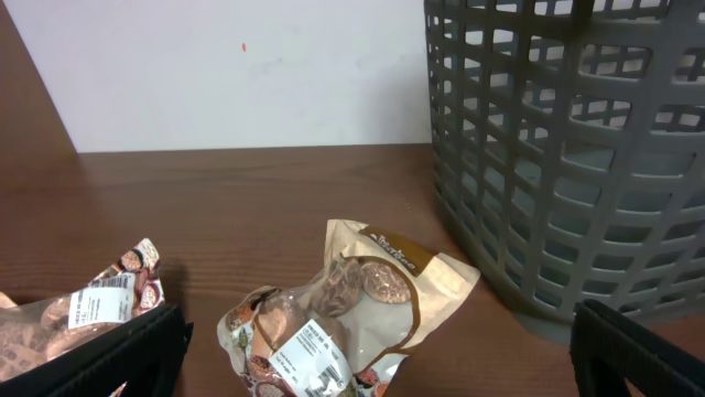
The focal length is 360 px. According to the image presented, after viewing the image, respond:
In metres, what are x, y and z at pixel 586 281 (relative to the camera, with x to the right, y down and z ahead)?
(0.153, 0.054, 0.234)

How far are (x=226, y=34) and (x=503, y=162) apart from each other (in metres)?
0.474

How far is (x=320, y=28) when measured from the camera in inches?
20.79

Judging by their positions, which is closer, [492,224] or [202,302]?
[492,224]

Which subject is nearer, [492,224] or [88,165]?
[492,224]

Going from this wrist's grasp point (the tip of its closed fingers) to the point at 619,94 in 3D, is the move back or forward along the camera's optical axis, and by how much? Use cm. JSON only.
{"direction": "forward", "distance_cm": 6.2}

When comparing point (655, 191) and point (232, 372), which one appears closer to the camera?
point (655, 191)

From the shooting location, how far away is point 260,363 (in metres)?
0.240

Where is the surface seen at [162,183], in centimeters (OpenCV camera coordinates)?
(-28.9, -2.4, 53.6)

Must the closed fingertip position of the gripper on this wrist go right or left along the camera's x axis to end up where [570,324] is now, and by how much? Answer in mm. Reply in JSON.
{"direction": "right", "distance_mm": 52}

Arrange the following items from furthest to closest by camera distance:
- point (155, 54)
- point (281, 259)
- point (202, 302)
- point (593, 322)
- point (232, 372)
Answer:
point (155, 54), point (281, 259), point (202, 302), point (232, 372), point (593, 322)

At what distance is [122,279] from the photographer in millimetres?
290

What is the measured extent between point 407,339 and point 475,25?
0.228 metres

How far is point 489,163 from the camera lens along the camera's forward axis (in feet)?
0.877

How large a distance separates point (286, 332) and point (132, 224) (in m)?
0.306

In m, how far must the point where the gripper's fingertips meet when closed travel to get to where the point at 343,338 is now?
0.188

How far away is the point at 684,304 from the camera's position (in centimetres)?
26.6

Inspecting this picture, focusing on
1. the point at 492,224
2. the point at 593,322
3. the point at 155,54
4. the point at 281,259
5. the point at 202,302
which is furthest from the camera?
the point at 155,54

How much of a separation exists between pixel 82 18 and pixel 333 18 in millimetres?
385

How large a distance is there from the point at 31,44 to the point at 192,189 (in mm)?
365

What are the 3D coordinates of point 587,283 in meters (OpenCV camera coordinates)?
(0.160, 0.058, 0.244)

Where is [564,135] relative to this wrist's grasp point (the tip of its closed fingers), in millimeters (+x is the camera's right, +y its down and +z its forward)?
(112, -68, 93)

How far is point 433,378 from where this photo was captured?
10.07 inches

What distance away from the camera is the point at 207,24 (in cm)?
53.5

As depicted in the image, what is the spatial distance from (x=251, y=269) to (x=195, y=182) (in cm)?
23.7

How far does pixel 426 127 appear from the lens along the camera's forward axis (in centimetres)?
60.1

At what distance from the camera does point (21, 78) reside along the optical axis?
1.856 ft
